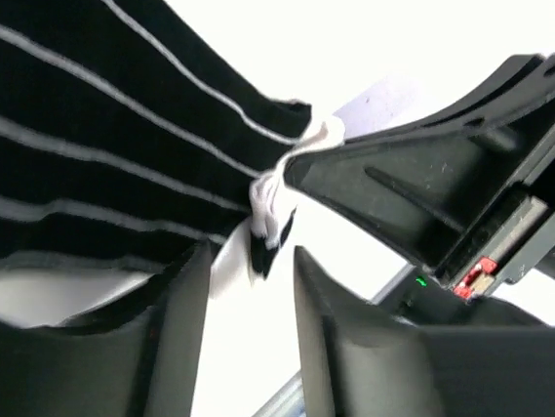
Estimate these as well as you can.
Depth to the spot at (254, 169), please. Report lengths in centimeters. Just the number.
16.7
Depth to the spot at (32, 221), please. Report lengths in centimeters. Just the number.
10.9
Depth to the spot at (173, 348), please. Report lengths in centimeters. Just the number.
9.1
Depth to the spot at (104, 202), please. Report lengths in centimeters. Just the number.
12.5
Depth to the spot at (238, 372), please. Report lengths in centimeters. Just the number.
25.0
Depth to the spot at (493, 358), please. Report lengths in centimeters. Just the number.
3.2
